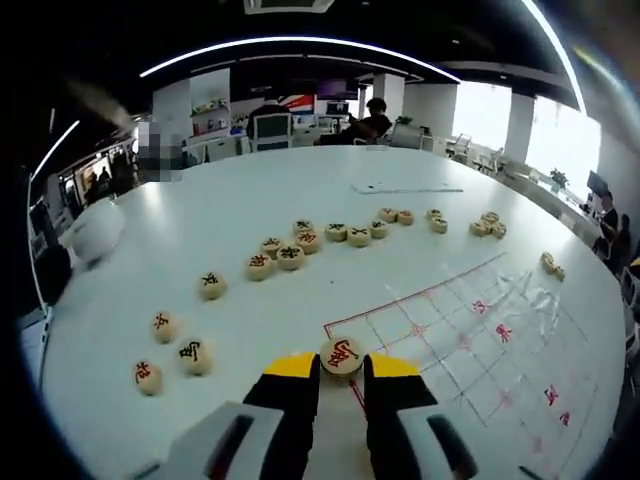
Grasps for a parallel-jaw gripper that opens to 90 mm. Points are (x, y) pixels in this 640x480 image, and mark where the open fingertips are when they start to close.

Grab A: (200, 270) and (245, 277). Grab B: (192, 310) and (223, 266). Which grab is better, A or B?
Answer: B

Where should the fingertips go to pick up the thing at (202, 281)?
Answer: [[191, 299], [234, 276]]

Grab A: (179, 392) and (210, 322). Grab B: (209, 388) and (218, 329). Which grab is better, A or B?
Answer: A

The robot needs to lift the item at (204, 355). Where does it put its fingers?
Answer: [[177, 387], [213, 327]]

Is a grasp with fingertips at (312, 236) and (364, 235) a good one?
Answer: No

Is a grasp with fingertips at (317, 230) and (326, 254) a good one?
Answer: No

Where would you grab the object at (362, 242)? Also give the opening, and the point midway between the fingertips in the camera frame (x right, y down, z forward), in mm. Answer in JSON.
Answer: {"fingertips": [[337, 222], [356, 255]], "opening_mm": 69, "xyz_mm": [12, -25, 239]}

